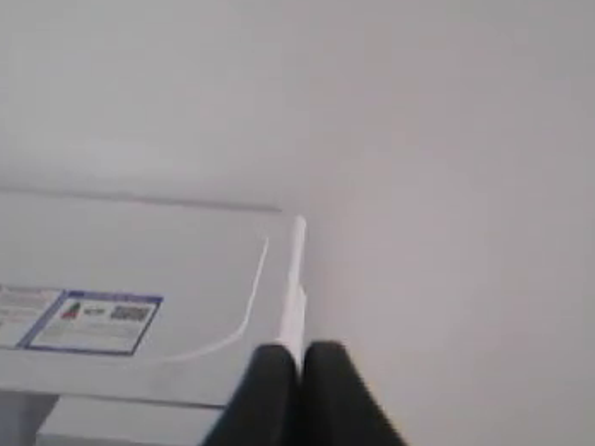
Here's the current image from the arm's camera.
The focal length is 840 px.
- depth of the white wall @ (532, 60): 0.535 metres.
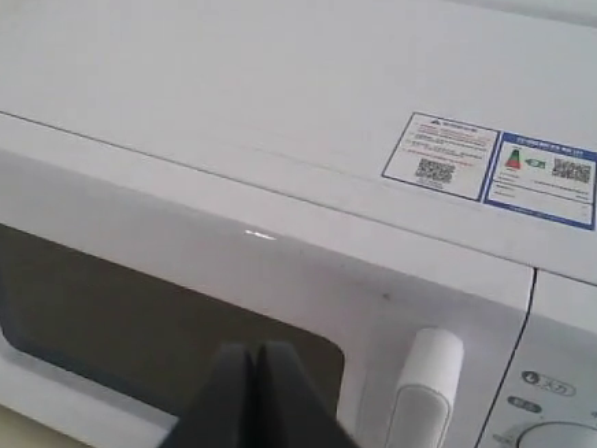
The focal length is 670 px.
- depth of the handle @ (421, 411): 0.250 metres.
